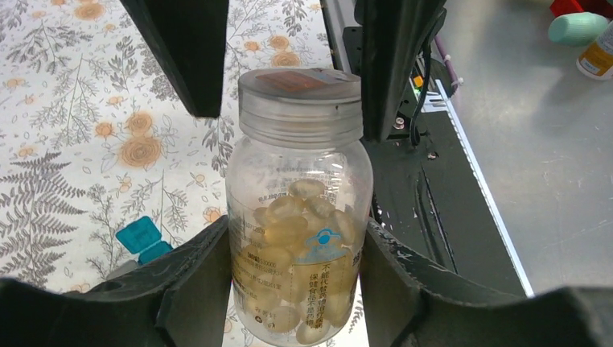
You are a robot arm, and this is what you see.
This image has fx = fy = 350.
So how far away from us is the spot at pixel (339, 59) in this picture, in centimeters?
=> 48.7
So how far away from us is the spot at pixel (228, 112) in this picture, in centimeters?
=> 41.6
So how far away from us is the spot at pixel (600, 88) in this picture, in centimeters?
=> 48.4
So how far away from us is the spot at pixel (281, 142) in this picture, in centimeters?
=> 9.4
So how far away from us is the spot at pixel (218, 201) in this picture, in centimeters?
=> 35.2
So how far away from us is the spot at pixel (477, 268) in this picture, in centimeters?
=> 32.9
